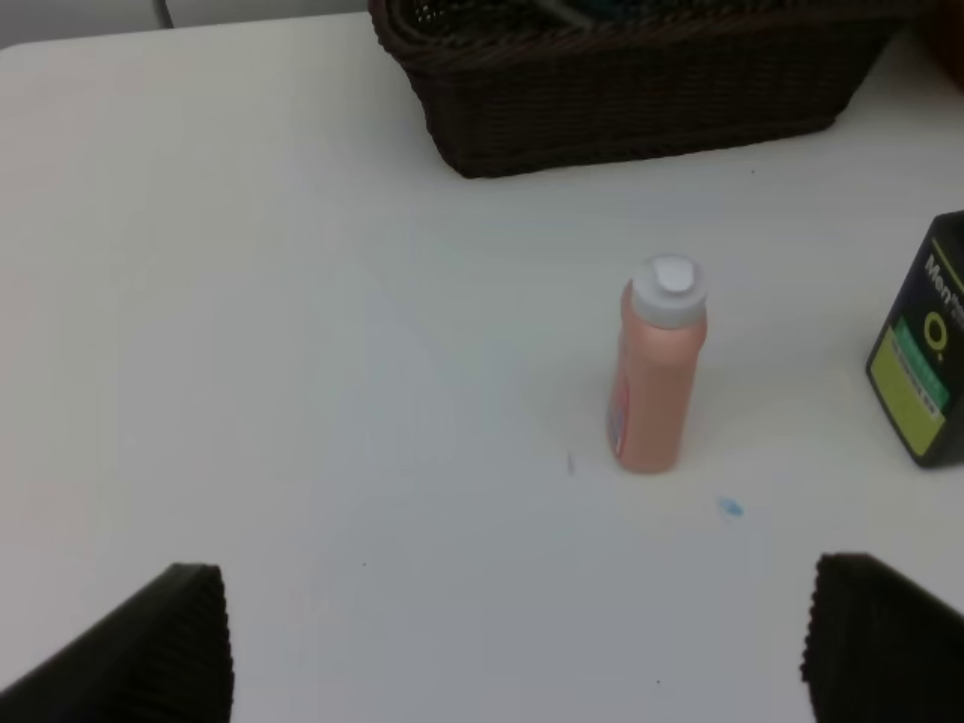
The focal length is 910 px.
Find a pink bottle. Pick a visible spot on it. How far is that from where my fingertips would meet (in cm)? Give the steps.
Where the fingertips would meet: at (515, 589), depth ≈ 12.4 cm
Pink bottle: at (658, 369), depth ≈ 35.8 cm
Ahead = object depth − fingertip depth = 35.8 − 12.4 = 23.4 cm
Right of the fingertips ≈ 6.3 cm
Down from the fingertips ≈ -2.9 cm
Total distance = √(ahead² + right² + down²) = √(23.4² + 6.3² + (-2.9)²) = 24.4 cm
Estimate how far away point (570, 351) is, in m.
0.47
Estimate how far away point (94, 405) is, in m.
0.46
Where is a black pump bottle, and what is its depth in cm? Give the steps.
Location: (930, 360)
Edges: (915, 258), (915, 461)
Apparent size = 461 − 258 = 203 px
Real size ≈ 9.3 cm
Depth = focal length × real size ÷ apparent size = 910 × 9.3 ÷ 203 = 41.7 cm
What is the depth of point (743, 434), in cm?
43.4
